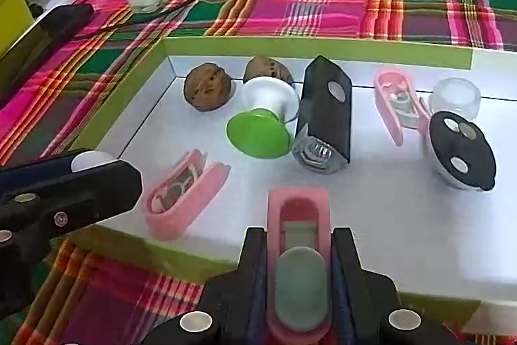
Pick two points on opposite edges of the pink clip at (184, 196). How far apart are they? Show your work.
Real span: about 2.6 cm
Endpoints: (163, 177), (202, 211)
Span in the image = sqrt((202 - 163)^2 + (211 - 177)^2) = 52 px
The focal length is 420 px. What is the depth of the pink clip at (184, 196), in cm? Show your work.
Distance = focal length * real span / span in the image = 420 * 2.6 / 52 = 21.0 cm
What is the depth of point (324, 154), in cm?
20.2
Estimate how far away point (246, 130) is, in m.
0.214
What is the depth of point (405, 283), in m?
0.164
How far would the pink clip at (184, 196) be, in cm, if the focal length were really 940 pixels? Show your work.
Distance = focal length * real span / span in the image = 940 * 2.6 / 52 = 47.0 cm
